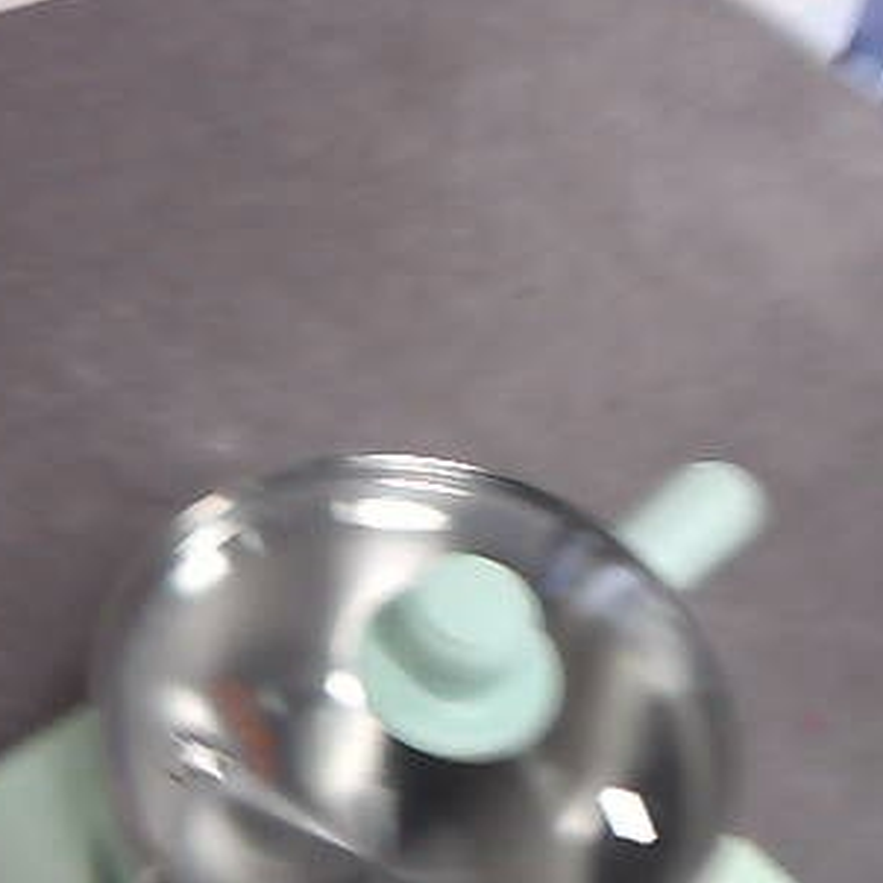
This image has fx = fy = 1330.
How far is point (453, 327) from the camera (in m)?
0.622
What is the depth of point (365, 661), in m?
0.308
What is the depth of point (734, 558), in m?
0.586
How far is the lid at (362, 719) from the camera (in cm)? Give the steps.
Actual size ≈ 15.8 cm
Endpoints: (100, 650), (722, 814)
Size in pixels = √((722 − 100)² + (814 − 650)²) = 643 px
Depth = focal length × actual size / size in pixels = 1330 × 15.8 / 643 = 32.7 cm
